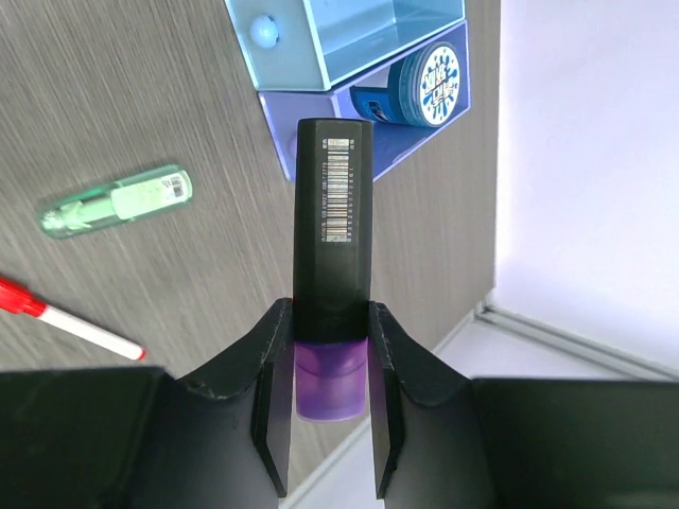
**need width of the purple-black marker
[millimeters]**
25 mm.

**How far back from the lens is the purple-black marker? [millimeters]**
130 mm.

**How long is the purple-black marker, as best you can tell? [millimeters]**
103 mm.

